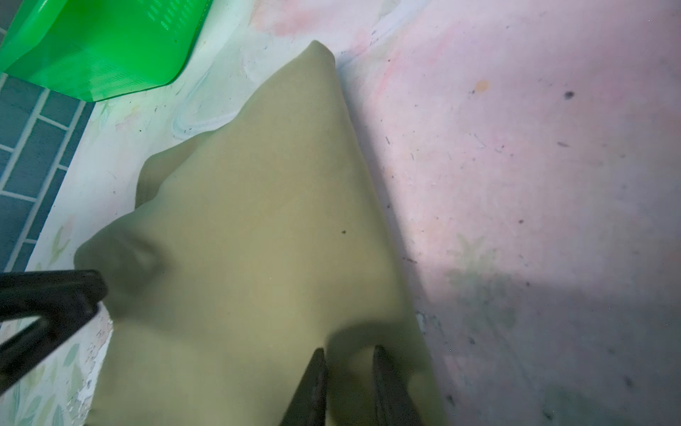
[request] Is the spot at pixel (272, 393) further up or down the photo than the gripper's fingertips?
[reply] down
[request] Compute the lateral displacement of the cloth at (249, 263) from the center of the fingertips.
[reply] 50 mm left
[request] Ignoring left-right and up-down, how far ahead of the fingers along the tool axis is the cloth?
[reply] 39 mm
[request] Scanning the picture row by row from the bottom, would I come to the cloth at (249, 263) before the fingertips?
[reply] no
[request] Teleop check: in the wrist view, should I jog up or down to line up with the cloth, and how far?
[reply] 12 mm up
